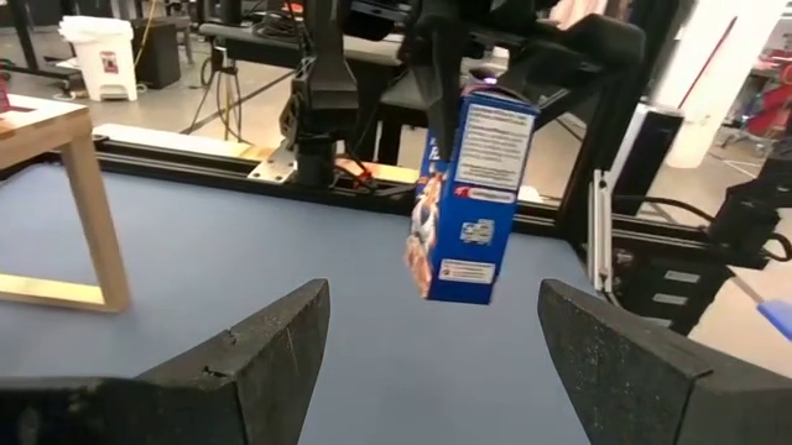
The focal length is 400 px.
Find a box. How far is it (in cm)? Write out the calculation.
Position in the image: (468, 186)
Opposite edges: (442, 300), (491, 86)
Apparent size = √((491 - 442)² + (300 - 86)²) = 220 px
Physical size ≈ 12.6 cm
Distance = focal length × physical size / apparent size = 400 × 12.6 / 220 = 22.9 cm
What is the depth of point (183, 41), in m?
4.653
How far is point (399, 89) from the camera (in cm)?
96.3
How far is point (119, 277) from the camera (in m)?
0.324
